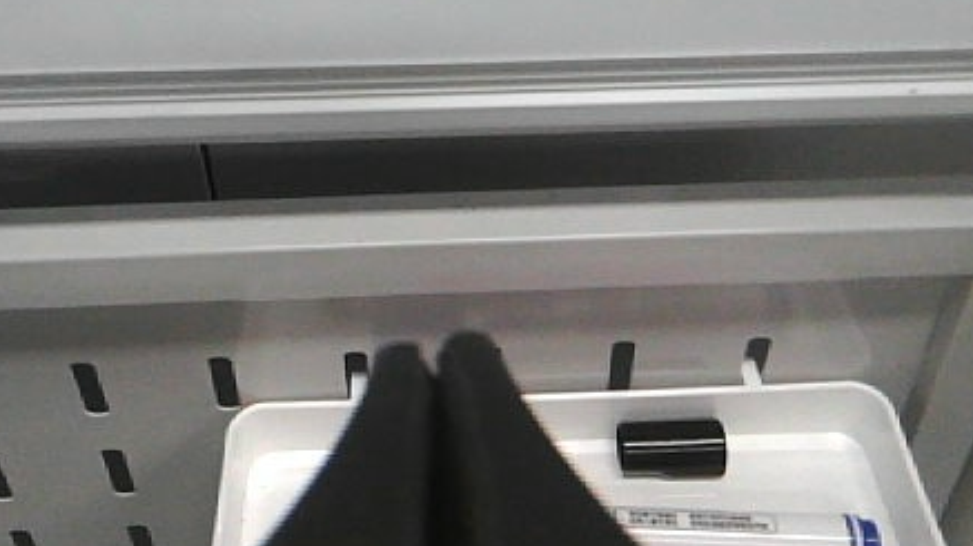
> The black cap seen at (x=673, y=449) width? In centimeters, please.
The black cap seen at (x=673, y=449): about 1.7 centimeters.
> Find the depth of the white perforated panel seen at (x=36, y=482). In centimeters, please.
I'd say 35.5 centimeters.
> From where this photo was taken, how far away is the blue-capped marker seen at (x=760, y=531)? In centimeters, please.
Looks like 30.5 centimeters.
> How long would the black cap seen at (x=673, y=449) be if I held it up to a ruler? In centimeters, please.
Approximately 3.2 centimeters.
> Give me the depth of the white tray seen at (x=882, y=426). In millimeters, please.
323 millimeters from the camera.
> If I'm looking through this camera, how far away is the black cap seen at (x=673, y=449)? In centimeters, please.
Its depth is about 33.0 centimeters.
